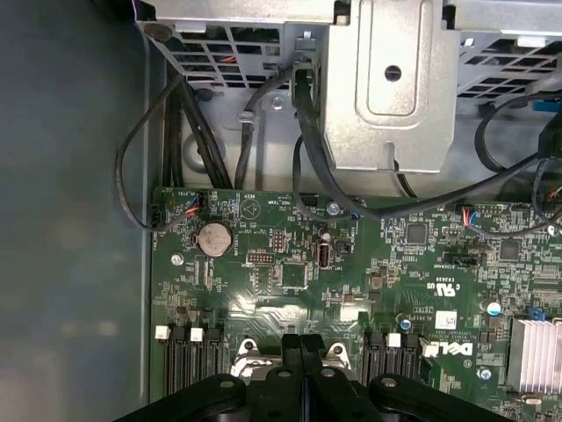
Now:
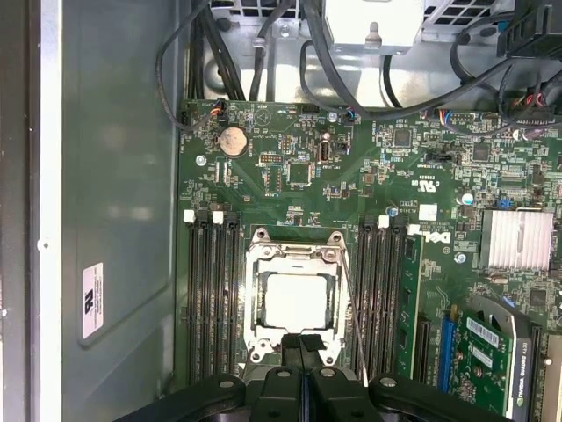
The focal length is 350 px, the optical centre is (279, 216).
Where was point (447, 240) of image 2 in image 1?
[468, 352]
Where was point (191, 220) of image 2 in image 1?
[165, 336]
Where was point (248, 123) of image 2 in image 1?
[232, 216]
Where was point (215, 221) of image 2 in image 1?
[193, 338]
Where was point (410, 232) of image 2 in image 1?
[426, 353]
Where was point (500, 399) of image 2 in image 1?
out of view
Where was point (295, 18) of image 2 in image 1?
[289, 89]
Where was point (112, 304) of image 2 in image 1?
out of view
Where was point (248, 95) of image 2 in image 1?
[234, 178]
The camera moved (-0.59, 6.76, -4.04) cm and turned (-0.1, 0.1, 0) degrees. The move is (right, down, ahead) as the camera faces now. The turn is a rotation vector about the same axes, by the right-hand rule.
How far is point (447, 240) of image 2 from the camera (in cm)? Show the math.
Same point in image 1: (468, 352)
Lens distortion: small
Without the rotation = (468, 352) rotated by (0.1, -0.1, 0) degrees = (467, 351)
Parallax in y = 351 - 240 = 111 px
Pixels from centre = 351 - 216 = 135 px
Depth = (focal length × move down - pixels from centre × move ahead) / parallax = (350 × 6.76 - 135 × (-4.04)) / 111 = (2366 - (-545.4)) / 111 = 2911.4 / 111 = 26.2 cm
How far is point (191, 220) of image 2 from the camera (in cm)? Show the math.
Same point in image 1: (165, 336)
Lens distortion: small
Without the rotation = (165, 336) rotated by (0.1, -0.1, 0) degrees = (164, 335)
Parallax in y = 335 - 220 = 115 px
Pixels from centre = 335 - 216 = 119 px
Depth = (focal length × move down - pixels from centre × move ahead) / parallax = (350 × 6.76 - 119 × (-4.04)) / 115 = (2366 - (-480.76)) / 115 = 2846.76 / 115 = 24.8 cm
